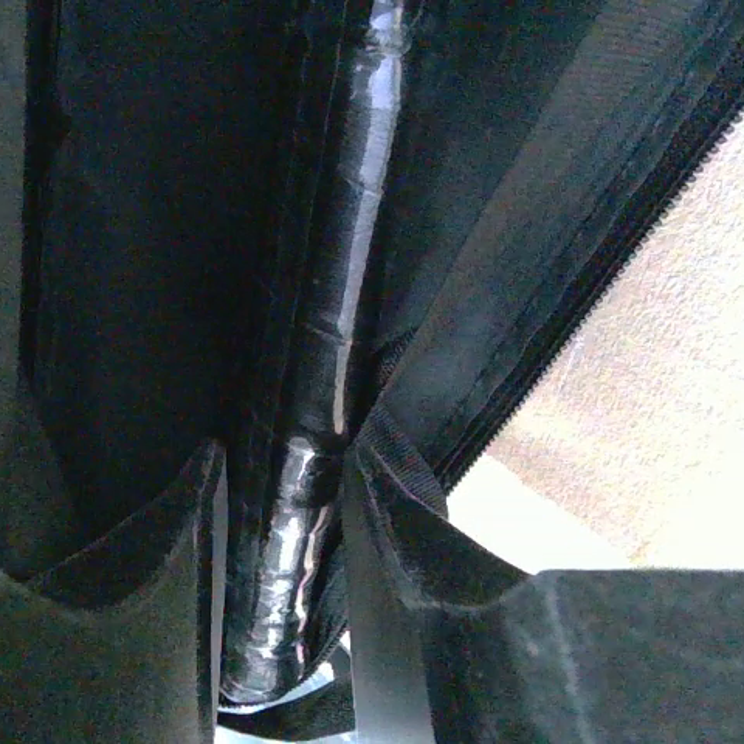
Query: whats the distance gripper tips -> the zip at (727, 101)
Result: Approximately 10.0 cm.
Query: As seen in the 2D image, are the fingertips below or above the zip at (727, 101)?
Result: Below.
